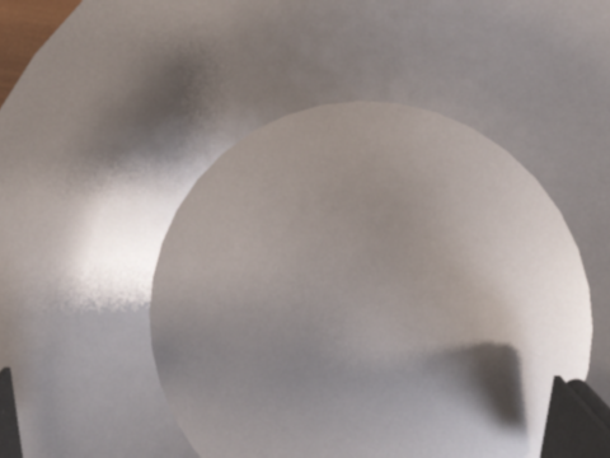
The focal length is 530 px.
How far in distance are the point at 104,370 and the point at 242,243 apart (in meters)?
0.040

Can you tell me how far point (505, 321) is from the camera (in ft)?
0.347

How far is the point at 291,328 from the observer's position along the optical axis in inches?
4.40

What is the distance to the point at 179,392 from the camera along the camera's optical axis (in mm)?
115

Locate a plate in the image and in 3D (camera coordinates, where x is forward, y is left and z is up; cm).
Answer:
(339, 228), at (11.0, -0.7, 0.0)

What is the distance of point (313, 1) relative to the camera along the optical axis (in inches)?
4.02

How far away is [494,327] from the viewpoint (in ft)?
0.348

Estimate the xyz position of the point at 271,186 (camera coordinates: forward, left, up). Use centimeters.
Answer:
(11.2, 0.7, 0.9)

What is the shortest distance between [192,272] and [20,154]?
0.041 meters

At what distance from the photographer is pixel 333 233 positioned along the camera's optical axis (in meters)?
0.111

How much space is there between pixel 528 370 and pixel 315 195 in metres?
0.054

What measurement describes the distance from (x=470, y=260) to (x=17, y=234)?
9.1cm

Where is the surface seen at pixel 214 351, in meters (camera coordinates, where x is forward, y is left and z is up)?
(0.114, 0.019, -0.026)

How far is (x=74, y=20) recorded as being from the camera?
100mm

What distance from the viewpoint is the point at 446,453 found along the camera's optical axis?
107 millimetres
